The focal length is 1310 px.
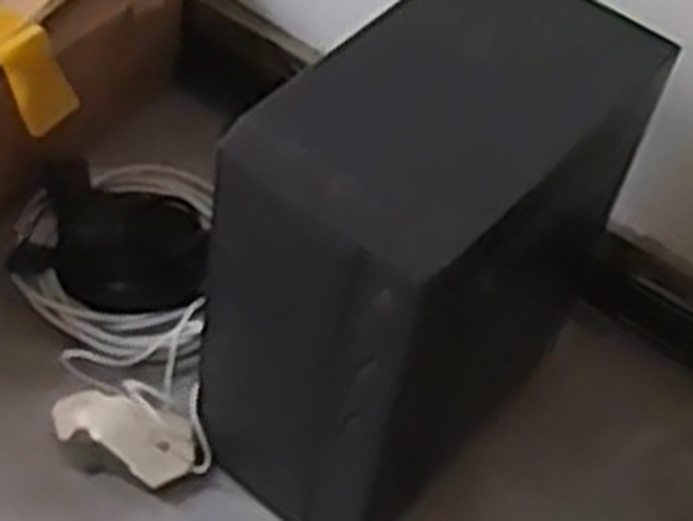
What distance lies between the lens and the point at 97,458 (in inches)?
39.66

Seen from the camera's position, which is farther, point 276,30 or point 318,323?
point 276,30

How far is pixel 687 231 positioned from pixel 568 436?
19.3 centimetres

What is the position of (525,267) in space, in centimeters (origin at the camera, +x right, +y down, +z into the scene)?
(11.5, 0.5, 86.3)

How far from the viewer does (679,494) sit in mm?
1052

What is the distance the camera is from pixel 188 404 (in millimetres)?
1001

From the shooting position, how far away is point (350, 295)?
0.775 meters

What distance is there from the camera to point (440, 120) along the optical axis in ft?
2.651

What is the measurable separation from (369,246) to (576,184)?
0.171 meters

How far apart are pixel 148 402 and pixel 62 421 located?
0.068 metres

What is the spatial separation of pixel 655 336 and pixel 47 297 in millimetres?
498

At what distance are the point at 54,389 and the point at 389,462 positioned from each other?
294 mm

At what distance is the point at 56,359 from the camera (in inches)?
41.02

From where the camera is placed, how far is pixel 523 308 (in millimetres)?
928

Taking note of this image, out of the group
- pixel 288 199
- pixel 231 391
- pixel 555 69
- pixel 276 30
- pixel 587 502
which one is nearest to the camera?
pixel 288 199

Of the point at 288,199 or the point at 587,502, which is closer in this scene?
the point at 288,199

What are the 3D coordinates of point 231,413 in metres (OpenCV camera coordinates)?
(-0.085, 0.112, 0.969)

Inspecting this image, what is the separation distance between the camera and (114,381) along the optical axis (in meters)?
1.023

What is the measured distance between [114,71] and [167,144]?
0.139 m

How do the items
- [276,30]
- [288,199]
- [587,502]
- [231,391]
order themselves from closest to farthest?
[288,199] < [231,391] < [587,502] < [276,30]

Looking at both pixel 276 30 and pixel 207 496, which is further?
pixel 276 30

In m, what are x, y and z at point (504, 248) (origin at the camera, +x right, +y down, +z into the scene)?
(0.094, -0.007, 0.799)

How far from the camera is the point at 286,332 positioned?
2.735ft
